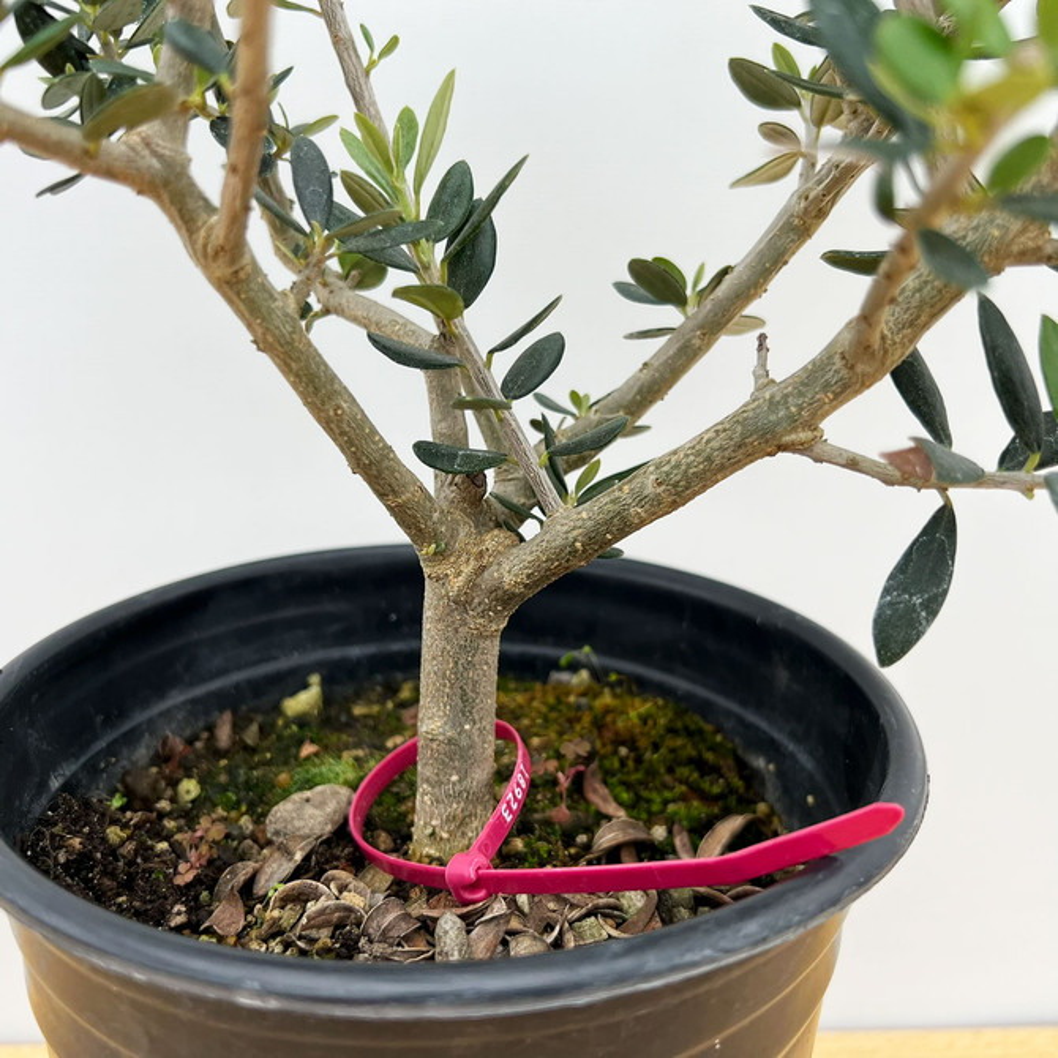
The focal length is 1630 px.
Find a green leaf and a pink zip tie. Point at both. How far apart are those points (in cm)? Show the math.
Green leaf: at (916, 588), depth ≈ 34.6 cm
Pink zip tie: at (600, 877), depth ≈ 35.2 cm
Offset across the image ≈ 9.2 cm
Depth offset = 35.2 - 34.6 = 0.6 cm
Distance = √(offset across the image² + depth offset²) = √(9.2² + 0.6²) = 9.2 cm
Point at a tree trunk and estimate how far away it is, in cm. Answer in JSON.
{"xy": [453, 725], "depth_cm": 39.7}
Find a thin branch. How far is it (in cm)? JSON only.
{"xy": [916, 482], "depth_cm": 33.3}
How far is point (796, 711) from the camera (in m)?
0.42
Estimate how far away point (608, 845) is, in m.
0.41
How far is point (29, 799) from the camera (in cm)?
39.8
